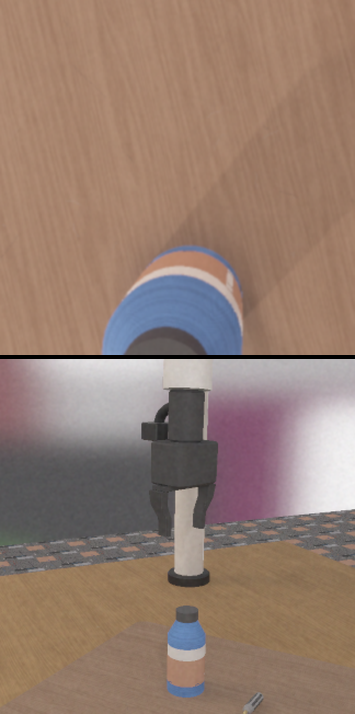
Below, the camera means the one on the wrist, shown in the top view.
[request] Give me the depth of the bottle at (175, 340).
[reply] 21.8cm.
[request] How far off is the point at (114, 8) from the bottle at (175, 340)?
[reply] 17.5cm.
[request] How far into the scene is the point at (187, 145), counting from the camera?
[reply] 32.9cm.
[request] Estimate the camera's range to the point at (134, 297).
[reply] 25.2cm.
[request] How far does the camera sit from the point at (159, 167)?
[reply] 33.1cm.
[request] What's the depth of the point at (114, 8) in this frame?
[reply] 32.8cm.
